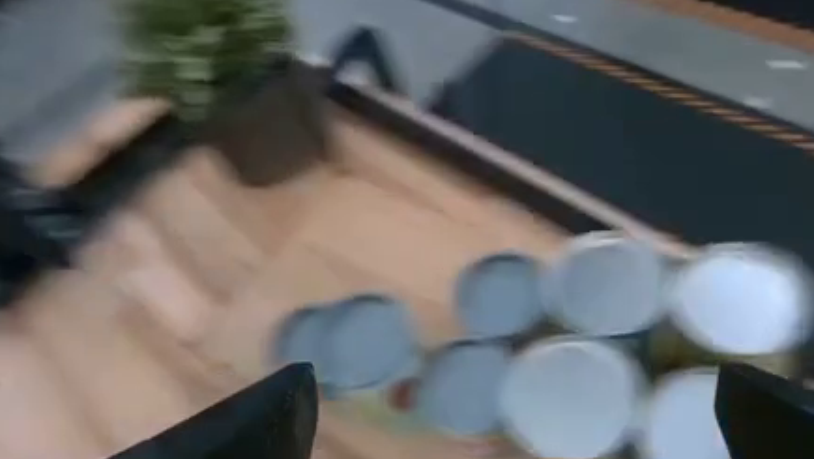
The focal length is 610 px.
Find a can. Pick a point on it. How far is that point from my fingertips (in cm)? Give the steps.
Where the fingertips would meet: pixel (529, 386), depth: about 10.9 cm
Can: pixel (575, 381), depth: about 31.4 cm
Forward = object depth - fingertip depth = 31.4 - 10.9 = 20.5 cm
Right of the fingertips: about 4.3 cm
Down from the fingertips: about 3.2 cm
Straight-line distance = sqrt(forward^2 + right^2 + down^2) = sqrt(20.5^2 + 4.3^2 + 3.2^2) = 21.2 cm
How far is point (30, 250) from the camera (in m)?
0.61
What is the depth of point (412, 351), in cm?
36.6
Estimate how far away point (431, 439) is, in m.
0.41
